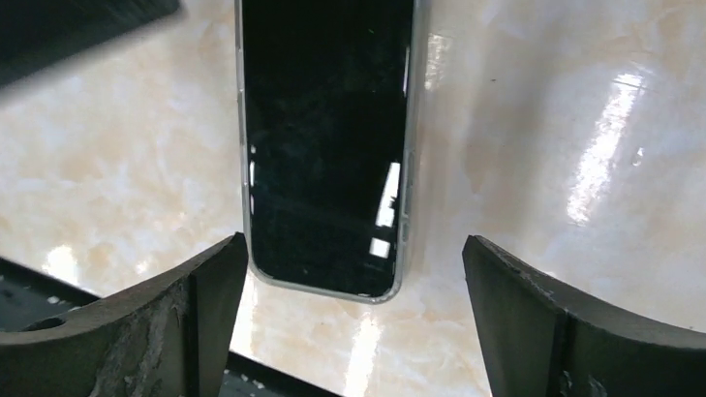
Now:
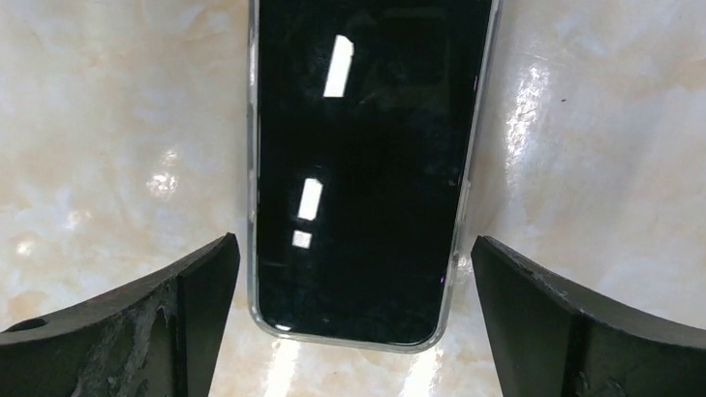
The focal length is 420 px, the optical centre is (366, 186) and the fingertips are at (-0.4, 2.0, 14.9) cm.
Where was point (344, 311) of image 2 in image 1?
[318, 263]
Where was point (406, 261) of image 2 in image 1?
[363, 221]
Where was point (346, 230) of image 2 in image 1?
[314, 192]
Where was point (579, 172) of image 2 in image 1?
[514, 144]
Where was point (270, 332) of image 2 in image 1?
[263, 280]
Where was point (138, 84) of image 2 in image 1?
[169, 81]
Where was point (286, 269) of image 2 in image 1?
[272, 226]
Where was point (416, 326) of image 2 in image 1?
[377, 280]
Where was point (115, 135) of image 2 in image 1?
[155, 121]
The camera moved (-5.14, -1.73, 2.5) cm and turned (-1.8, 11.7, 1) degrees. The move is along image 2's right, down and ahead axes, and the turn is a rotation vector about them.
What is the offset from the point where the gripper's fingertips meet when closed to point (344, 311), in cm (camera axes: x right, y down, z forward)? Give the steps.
In image 1: (318, 263)
Lens distortion: small
Corrected for the turn = (318, 263) rotated by (1.8, -11.7, -1) degrees = (230, 254)
Parallax in x = 230 − 344 = -114 px
Pixels from centre = 230 − 366 = -136 px
Depth = (focal length × move right − pixels from centre × move ahead) ÷ parallax = (420 × (-5.14) − (-136) × 2.5) ÷ (-114) = (-2158.8 − (-340)) ÷ (-114) = -1818.8 ÷ (-114) = 16.0 cm
Right of the camera = (x − centre x) × depth ÷ focal length = (344 − 366) × 16.0 ÷ 420 = -0.8 cm
Down from the camera = (y − centre y) × depth ÷ focal length = (311 − 186) × 16.0 ÷ 420 = 4.8 cm
From the fingertips = (right, down, depth) − fingertips = (-0.8, 4.8, 16.0) − (-0.4, 2.0, 14.9) = (-0.4, 2.8, 1.1) cm
If I closed now, would that point be between the fingertips? no
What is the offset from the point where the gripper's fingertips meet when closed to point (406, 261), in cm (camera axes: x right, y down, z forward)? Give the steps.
In image 1: (363, 221)
Lens distortion: small
Corrected for the turn = (363, 221) rotated by (1.8, -11.7, -1) degrees = (277, 209)
Parallax in x = 277 − 406 = -129 px
Pixels from centre = 277 − 366 = -89 px
Depth = (focal length × move right − pixels from centre × move ahead) ÷ parallax = (420 × (-5.14) − (-89) × 2.5) ÷ (-129) = (-2158.8 − (-222.5)) ÷ (-129) = -1936.3 ÷ (-129) = 15.0 cm
Right of the camera = (x − centre x) × depth ÷ focal length = (406 − 366) × 15.0 ÷ 420 = 1.4 cm
Down from the camera = (y − centre y) × depth ÷ focal length = (261 − 186) × 15.0 ÷ 420 = 2.7 cm
From the fingertips = (right, down, depth) − fingertips = (1.4, 2.7, 15.0) − (-0.4, 2.0, 14.9) = (1.8, 0.7, 0.1) cm
If I closed now, would that point be between the fingertips? yes
